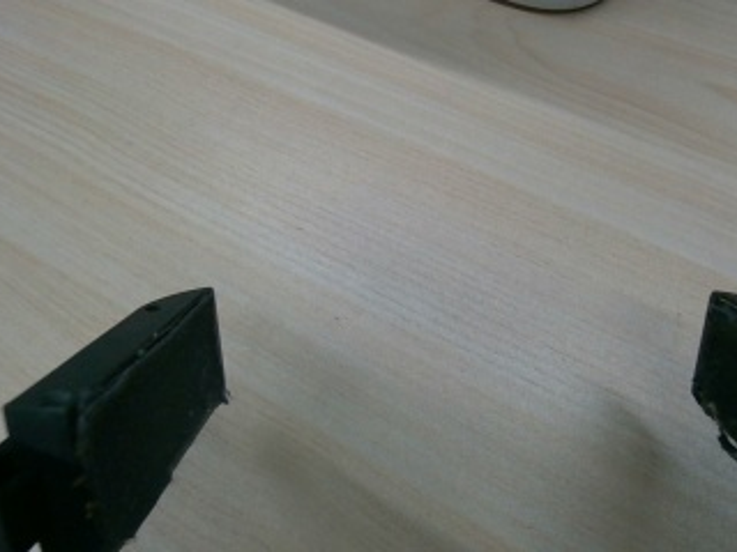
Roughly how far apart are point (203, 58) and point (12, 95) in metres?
0.061

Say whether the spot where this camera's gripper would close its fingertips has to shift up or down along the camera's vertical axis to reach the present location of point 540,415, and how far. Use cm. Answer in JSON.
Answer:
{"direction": "down", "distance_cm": 2.4}

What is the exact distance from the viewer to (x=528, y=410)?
106 millimetres

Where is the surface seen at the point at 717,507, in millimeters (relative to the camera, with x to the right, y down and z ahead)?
(69, 46, 93)

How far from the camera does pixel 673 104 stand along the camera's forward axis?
148mm

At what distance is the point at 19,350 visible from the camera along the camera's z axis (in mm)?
124

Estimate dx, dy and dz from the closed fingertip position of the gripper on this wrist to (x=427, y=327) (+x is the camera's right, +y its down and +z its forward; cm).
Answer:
(-0.5, 0.6, 0.7)

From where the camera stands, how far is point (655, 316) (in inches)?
4.49

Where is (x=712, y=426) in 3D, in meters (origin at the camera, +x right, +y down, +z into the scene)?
(0.074, 0.032, 0.101)

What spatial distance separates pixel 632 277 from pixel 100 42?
0.191m

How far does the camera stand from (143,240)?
0.452 ft

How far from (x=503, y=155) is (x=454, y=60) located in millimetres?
44

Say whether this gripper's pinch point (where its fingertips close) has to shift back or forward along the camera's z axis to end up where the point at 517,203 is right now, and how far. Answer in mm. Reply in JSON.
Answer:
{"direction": "forward", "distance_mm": 23}

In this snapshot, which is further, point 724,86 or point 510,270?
point 724,86

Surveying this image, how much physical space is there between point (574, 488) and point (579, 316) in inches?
1.54

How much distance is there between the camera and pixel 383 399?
0.363 feet

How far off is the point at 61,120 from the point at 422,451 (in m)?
0.149

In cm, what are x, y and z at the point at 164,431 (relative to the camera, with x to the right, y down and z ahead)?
(-2.8, 2.2, 7.2)

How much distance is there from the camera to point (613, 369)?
0.109 meters

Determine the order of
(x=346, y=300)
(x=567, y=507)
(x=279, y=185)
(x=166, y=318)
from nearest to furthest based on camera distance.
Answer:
(x=166, y=318) < (x=567, y=507) < (x=346, y=300) < (x=279, y=185)

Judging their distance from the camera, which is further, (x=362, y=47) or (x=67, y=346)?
(x=362, y=47)

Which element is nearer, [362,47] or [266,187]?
[266,187]

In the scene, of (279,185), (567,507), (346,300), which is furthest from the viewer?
(279,185)

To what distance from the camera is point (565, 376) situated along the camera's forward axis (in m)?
0.109

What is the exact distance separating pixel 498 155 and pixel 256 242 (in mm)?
72

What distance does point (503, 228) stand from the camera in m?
0.130

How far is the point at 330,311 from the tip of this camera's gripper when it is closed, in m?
0.030
